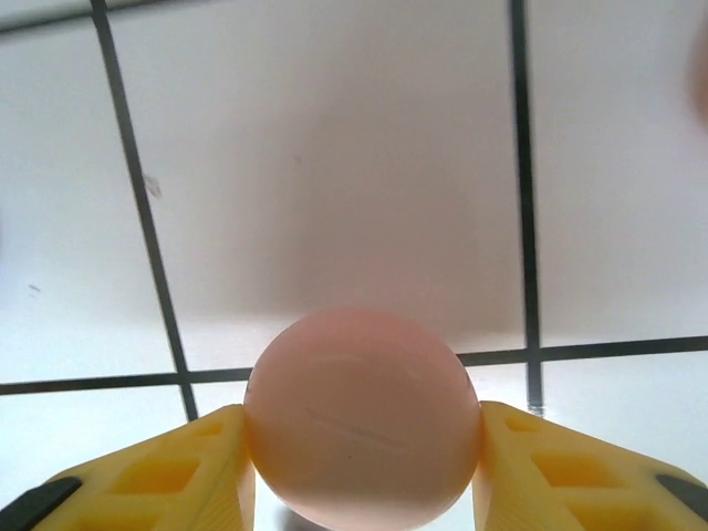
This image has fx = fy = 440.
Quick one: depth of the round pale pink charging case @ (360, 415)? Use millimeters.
Approx. 84 millimeters.
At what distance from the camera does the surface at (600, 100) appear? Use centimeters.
Approx. 9.9 centimeters.
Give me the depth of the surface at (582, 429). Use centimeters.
Approx. 11.8 centimeters.
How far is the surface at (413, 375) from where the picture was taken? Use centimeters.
Approx. 8.3 centimeters.
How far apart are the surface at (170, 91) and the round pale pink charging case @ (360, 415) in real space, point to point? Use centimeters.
Approx. 9.2 centimeters.
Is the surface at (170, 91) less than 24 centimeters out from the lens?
Yep.
